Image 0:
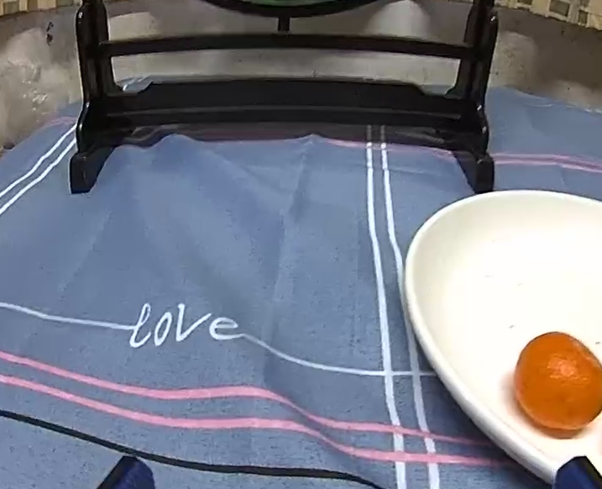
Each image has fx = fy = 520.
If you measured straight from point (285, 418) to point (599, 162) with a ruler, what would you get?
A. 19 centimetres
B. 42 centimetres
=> B
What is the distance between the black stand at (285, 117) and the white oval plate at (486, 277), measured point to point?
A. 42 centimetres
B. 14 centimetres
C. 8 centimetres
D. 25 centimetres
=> D
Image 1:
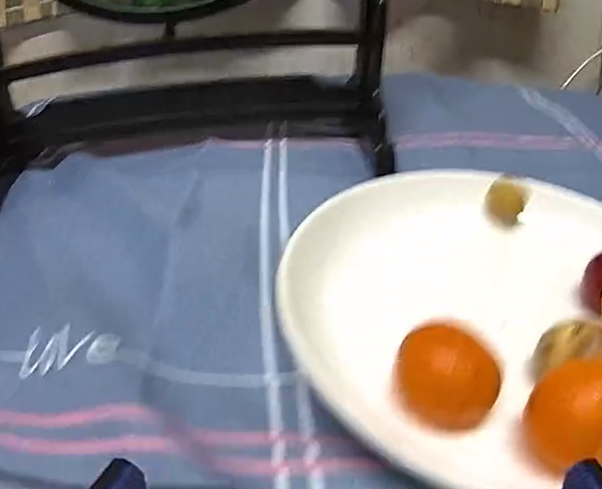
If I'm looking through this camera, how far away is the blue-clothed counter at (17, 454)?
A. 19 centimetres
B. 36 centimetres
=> A
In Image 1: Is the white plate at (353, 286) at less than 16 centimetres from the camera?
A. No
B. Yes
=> A
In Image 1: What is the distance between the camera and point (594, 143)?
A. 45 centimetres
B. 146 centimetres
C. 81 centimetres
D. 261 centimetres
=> A
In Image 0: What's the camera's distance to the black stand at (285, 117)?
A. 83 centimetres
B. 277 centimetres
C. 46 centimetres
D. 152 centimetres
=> C
